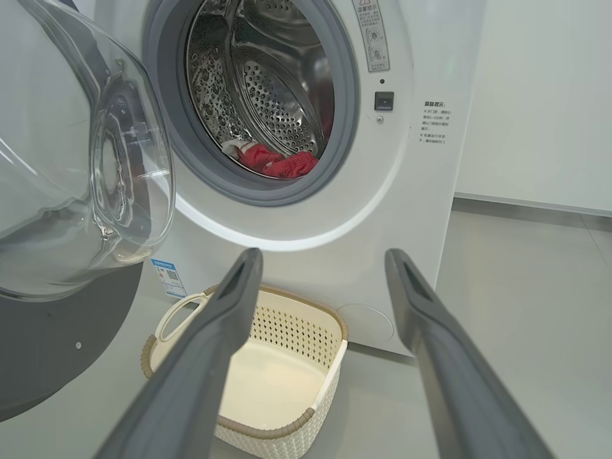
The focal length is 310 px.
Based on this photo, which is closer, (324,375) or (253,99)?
(324,375)

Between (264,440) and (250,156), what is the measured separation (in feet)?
1.35

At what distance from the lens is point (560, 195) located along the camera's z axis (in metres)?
0.85

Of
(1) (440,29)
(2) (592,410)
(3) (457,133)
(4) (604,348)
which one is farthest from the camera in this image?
(4) (604,348)

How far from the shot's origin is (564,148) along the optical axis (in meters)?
0.79

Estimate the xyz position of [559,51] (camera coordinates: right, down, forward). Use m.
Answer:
(0.579, -0.406, 0.682)

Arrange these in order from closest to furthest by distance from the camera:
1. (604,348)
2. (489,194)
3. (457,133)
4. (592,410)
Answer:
(457,133) < (592,410) < (604,348) < (489,194)

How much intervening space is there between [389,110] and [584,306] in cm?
65.4

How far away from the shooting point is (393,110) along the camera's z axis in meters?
0.35

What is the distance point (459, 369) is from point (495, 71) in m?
0.92

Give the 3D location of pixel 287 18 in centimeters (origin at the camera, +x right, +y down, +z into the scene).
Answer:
(-3.9, -42.9, 62.8)

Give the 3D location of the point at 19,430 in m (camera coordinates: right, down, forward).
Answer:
(-0.474, 0.333, 0.496)

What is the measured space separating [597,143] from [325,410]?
0.90m

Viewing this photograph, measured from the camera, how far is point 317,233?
1.589 feet

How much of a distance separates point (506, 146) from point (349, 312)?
0.67 m

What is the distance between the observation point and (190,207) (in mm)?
550

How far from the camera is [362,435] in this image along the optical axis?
466 millimetres

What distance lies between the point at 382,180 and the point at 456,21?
0.18m

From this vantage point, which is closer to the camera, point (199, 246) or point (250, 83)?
point (199, 246)

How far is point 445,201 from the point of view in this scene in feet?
1.22

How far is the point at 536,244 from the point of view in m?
0.83

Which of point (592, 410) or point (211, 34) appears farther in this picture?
point (211, 34)

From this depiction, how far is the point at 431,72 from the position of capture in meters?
0.31
